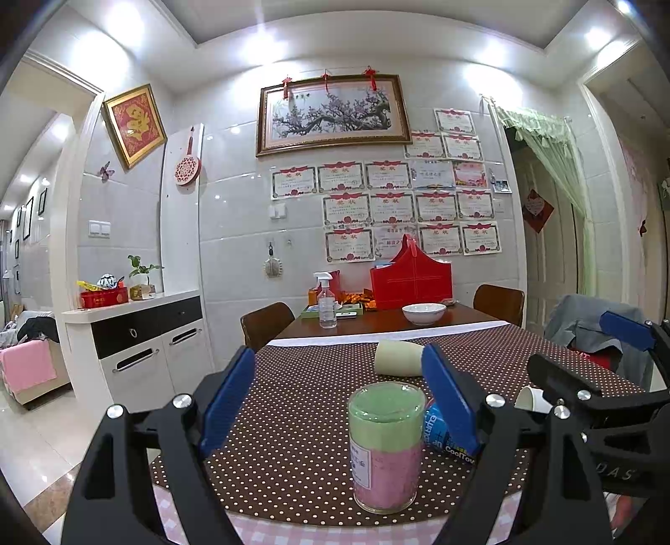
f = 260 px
**Has the point at (x=480, y=180) got more than 9 feet of space between it and the camera? Answer yes or no.**
No.

**How far away does the point at (x=265, y=125) sit from the point where this was shot?**
About 4.7 feet.

**How far off is the point at (x=394, y=287) from whoever took this picture?**
About 4.2 feet.

**Range to the point at (x=427, y=84)?**
About 4.4 feet.

**The point at (x=238, y=462) or the point at (x=226, y=323), which one's closer?**
The point at (x=238, y=462).

**does the point at (x=275, y=282) exceed 2 feet in distance from the camera
Answer yes or no.**
Yes.

**Can you measure the point at (x=427, y=84) to the point at (x=275, y=282)?**
About 5.6 feet.

**The point at (x=265, y=125) from the point at (x=480, y=180), distance?**
About 4.7 feet.

